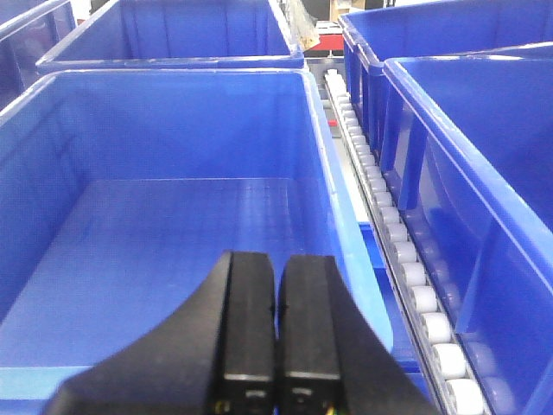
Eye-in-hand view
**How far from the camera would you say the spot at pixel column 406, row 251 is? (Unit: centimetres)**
Approximately 50.3 centimetres

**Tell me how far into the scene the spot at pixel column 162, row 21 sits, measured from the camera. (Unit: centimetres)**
Approximately 98.7 centimetres

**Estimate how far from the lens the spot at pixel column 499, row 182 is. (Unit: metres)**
Approximately 0.317 metres

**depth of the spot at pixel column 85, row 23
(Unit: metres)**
Approximately 0.740 metres

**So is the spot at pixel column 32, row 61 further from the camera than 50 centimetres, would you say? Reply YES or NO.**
YES

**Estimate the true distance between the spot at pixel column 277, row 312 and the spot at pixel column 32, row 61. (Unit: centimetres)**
Approximately 91.3 centimetres

